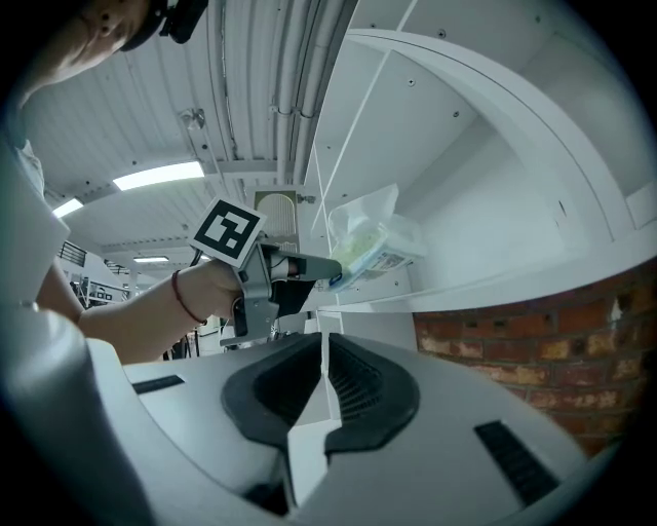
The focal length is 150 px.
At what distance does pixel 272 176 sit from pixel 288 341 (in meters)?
1.93

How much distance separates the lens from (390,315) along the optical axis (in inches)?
15.71

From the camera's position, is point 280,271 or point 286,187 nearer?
point 280,271

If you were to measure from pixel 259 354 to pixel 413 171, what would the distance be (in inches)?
19.20

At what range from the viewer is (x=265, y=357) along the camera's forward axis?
2.63 inches

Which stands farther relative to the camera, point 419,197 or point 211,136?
point 211,136

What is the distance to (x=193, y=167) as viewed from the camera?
1034 mm

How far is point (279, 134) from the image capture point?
3.217 feet

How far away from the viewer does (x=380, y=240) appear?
17.0 centimetres

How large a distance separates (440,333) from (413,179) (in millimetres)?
470

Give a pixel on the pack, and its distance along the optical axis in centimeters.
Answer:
(364, 243), 19.0 centimeters

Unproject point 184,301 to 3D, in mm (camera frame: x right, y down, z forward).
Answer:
(-149, 43, 126)

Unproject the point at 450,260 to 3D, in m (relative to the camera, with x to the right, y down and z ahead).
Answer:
(0.296, 0.001, 0.318)

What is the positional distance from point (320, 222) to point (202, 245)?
478 mm

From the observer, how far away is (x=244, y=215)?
150 mm

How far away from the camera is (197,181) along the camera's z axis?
1.58m

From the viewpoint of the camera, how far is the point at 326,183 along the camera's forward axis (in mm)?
483

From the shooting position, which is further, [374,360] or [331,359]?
[331,359]
